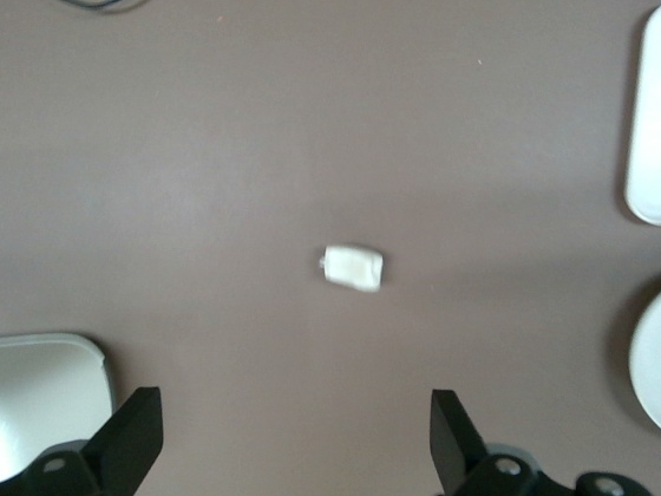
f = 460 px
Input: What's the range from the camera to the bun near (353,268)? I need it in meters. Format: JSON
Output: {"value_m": 0.48}
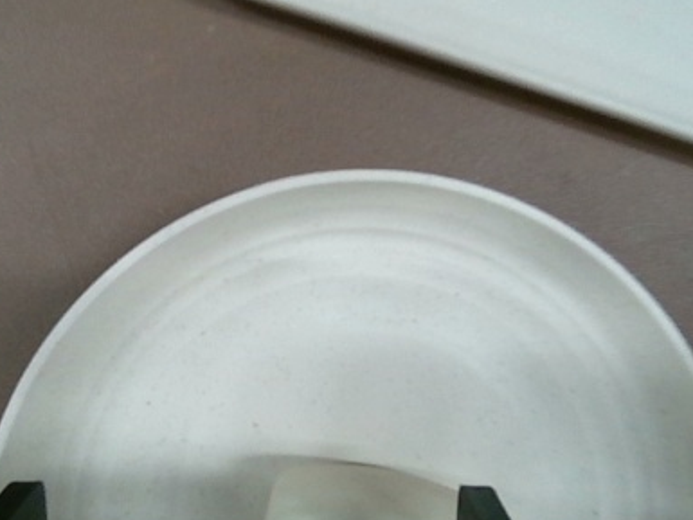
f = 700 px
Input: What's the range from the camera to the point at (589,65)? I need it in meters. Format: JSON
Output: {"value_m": 0.21}
